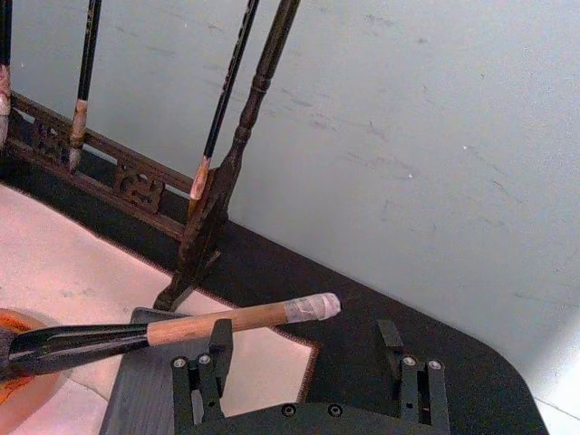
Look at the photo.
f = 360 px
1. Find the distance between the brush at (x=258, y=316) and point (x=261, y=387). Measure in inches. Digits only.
3.9
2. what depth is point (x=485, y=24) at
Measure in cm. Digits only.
34.2
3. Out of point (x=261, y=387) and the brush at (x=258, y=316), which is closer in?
brush at (x=258, y=316)
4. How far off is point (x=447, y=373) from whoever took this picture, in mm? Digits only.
374
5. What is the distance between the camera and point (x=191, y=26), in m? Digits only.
0.418
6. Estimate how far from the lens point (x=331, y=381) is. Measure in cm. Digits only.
31.1
